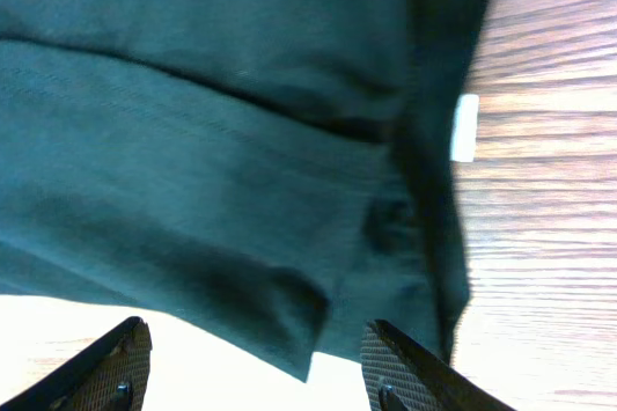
[request] Scanning the image from left to right, would you reach the small white tag at <468, 108> before or after the gripper?
Options: after | before
[reply] after
[request] Turning the photo upside down by spinning it 180 degrees, on which side would the small white tag at <468, 108> appear, left or right?
Options: right | left
[reply] left
[request] Where, right or left, would the black garment at <167, 152> be in a top-bottom flipped copy of the picture?
Options: right | left
[reply] left
[request] Suppose two grippers wait at opposite side edges of the image. Which one, left or right, has the longer reach to the black garment at <167, 152>?
Options: right | left
[reply] right
